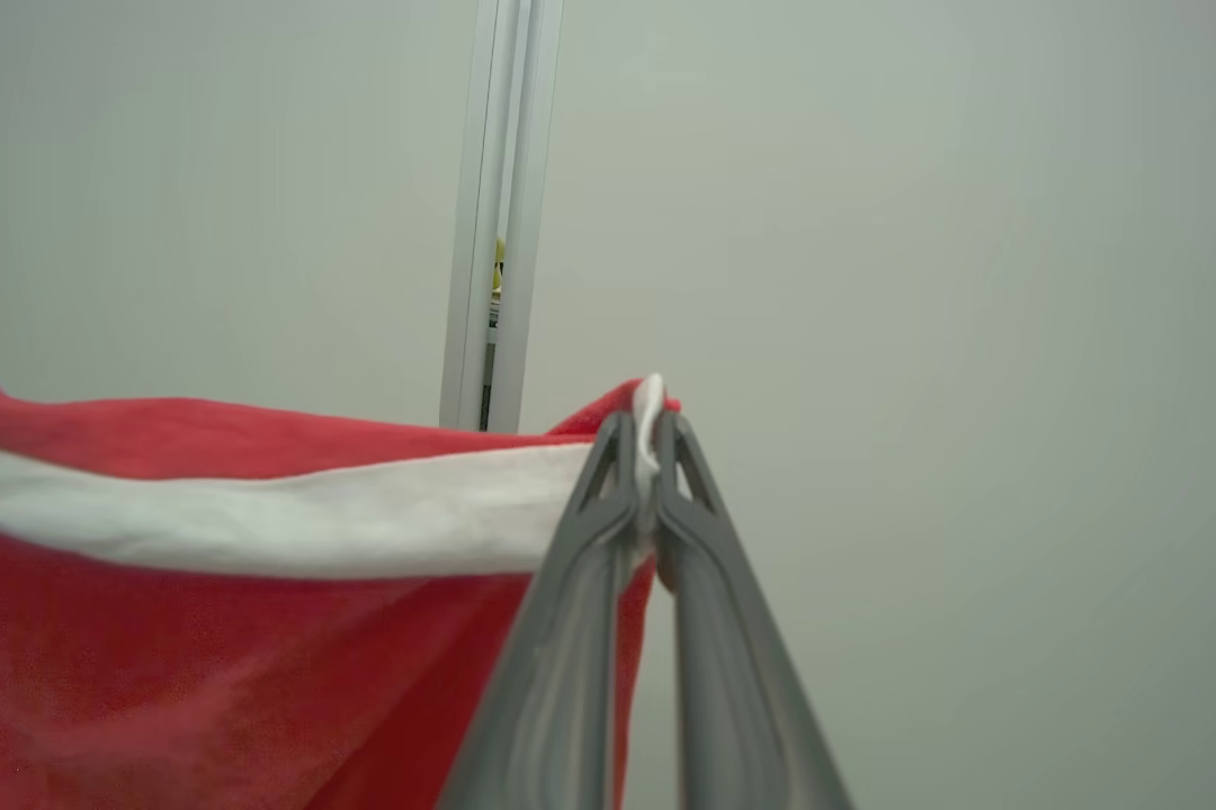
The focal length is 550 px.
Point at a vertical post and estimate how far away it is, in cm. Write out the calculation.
Pixel: (504, 215)
Edge pixels: (458, 209), (540, 218)
Apparent size = √((540 - 458)² + (218 - 209)²) = 82 px
Real size ≈ 8.1 cm
Distance from the camera = focal length · real size / apparent size = 550 · 8.1 / 82 = 54.3 cm
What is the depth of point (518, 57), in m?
0.518
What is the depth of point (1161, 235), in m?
0.502
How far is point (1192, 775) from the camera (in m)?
0.547
